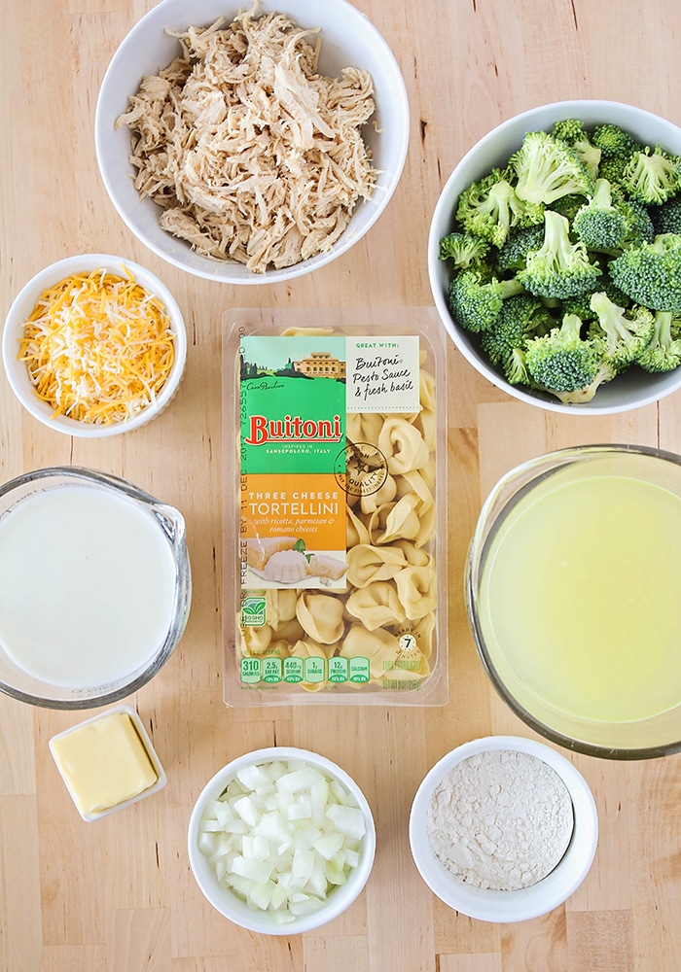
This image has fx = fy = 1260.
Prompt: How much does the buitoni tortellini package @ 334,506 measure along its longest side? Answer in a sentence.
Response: The span of the buitoni tortellini package @ 334,506 along its longest direction is 8.0 inches.

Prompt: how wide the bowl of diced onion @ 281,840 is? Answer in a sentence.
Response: The width of the bowl of diced onion @ 281,840 is 3.7 inches.

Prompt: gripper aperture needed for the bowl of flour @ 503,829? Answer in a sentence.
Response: Side to side, the width of the bowl of flour @ 503,829 is about 3.7 inches.

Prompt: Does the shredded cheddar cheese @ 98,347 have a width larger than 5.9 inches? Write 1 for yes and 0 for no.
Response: 0

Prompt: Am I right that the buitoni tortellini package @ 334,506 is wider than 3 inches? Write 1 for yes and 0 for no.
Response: 1

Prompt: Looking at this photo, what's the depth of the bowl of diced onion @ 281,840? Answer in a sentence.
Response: Seen from the camera, the bowl of diced onion @ 281,840 lies at a depth of 25.2 inches.

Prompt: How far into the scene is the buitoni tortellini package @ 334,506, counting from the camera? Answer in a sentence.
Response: From where the picture was taken, the buitoni tortellini package @ 334,506 is about 25.7 inches away.

